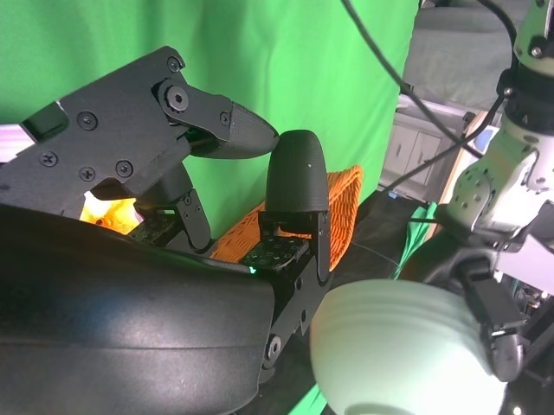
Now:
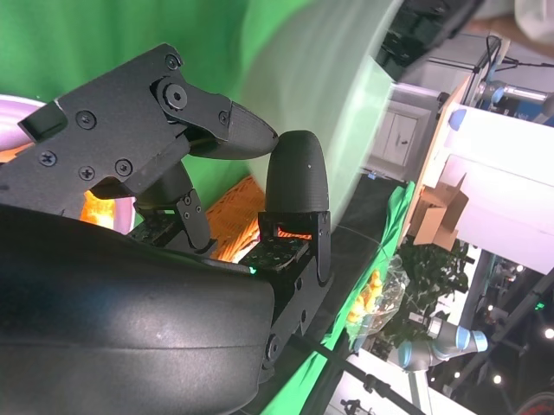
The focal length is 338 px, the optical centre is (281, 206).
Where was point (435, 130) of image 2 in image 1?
[460, 150]
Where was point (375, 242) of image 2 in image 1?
[393, 263]
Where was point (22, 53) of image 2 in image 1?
[65, 84]
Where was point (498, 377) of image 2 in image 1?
[517, 409]
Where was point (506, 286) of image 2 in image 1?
[529, 313]
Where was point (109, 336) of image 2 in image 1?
on the gripper
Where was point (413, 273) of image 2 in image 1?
hidden
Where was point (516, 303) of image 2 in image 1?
[538, 332]
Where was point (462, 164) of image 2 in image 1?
hidden
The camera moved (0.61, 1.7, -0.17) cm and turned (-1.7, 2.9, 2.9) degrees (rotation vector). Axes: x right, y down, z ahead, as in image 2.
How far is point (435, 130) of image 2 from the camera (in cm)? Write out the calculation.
Same point in image 1: (460, 150)
Lens distortion: small
Corrected for the turn = (460, 150) rotated by (1.7, -2.9, -2.9) degrees = (436, 133)
Disparity in y = 133 - 130 = 3 px, too small to triangulate
Depth by eye ≈ 191.3 cm
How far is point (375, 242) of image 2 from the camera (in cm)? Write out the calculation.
Same point in image 1: (393, 263)
Lens distortion: small
Corrected for the turn = (393, 263) rotated by (1.7, -2.9, -2.9) degrees = (376, 247)
Disparity in y = 247 - 242 = 5 px, too small to triangulate
Depth by eye ≈ 118.5 cm
